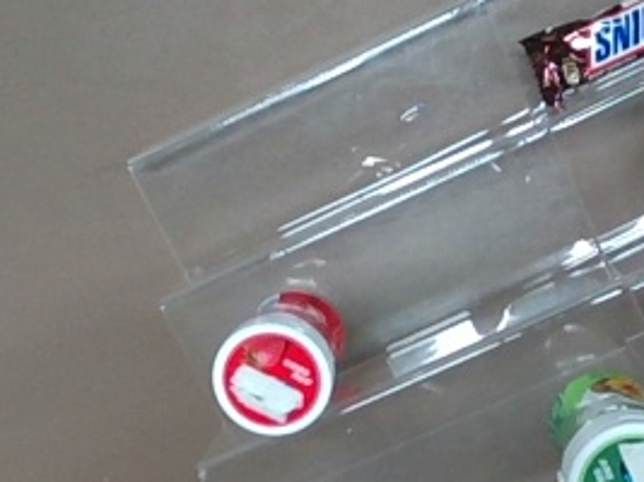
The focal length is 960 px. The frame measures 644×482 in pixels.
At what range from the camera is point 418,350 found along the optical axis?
547 mm

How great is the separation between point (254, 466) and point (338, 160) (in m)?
0.183

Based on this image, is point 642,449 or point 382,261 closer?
point 642,449

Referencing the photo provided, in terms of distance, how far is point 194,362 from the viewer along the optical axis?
0.596 m

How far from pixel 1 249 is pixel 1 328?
0.162 feet

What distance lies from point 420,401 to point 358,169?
0.143m

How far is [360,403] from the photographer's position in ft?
1.655

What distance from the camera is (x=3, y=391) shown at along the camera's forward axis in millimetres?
620

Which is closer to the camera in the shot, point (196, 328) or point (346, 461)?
point (346, 461)

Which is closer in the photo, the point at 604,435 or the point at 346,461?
the point at 604,435

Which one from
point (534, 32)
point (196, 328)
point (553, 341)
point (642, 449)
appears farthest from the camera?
point (196, 328)

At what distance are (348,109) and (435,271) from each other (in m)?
0.106

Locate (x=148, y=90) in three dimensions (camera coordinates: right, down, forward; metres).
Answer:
(-0.098, -0.085, 0.575)

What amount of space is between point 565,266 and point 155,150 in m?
0.247

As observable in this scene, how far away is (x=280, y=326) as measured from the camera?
1.353 ft

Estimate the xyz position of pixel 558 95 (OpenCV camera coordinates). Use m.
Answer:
(0.119, -0.074, 0.480)

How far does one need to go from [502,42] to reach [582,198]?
0.334ft

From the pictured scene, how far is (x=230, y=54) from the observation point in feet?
1.856

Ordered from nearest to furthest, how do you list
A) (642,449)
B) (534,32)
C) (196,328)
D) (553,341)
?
1. (642,449)
2. (553,341)
3. (534,32)
4. (196,328)

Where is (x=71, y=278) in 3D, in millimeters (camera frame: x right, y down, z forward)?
(-149, 23, 601)

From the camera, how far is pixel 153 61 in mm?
573

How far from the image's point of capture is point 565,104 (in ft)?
1.632

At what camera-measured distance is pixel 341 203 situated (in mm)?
563
